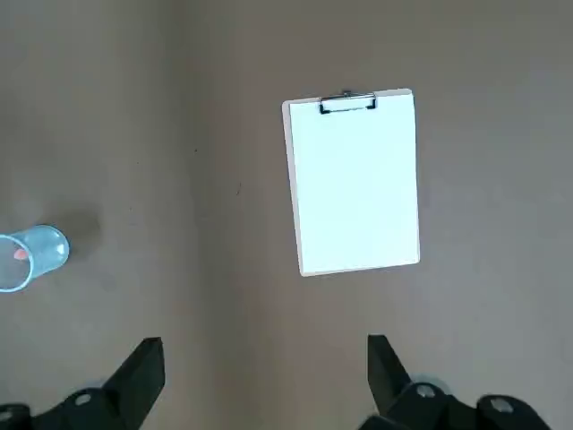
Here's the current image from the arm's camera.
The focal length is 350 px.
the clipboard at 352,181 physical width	22 cm
